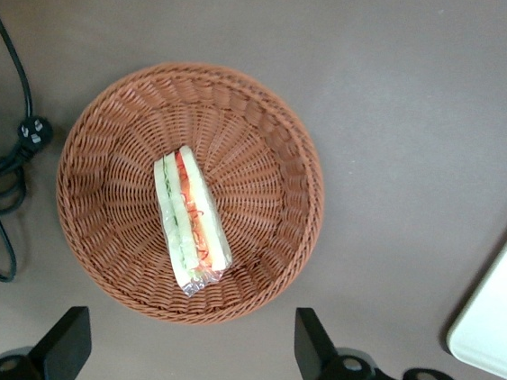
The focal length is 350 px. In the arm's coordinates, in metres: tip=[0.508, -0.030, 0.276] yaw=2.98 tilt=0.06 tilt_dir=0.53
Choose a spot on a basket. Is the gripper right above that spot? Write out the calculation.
Basket: at (251, 146)
Where the gripper would land: (216, 215)
Error right in the image ≈ 0.038 m
Error up in the image ≈ 0.064 m
Image right, in the arm's axes = (cos(yaw), sin(yaw)) = (cos(2.98), sin(2.98)) = (-0.987, 0.161)
Image up, in the arm's axes = (-sin(yaw), cos(yaw)) = (-0.161, -0.987)
Move = error right * image right + error up * image up = 0.038 * (-0.987, 0.161) + 0.064 * (-0.161, -0.987) = (-0.048, -0.057) m
New position = tip + move = (0.508, -0.030) + (-0.048, -0.057) = (0.460, -0.087) m
Length of the move = sqrt((-0.048)^2 + (-0.057)^2) = 0.075 m
Lined up (within 0.02 m)? 0.075 >= 0.02, so no
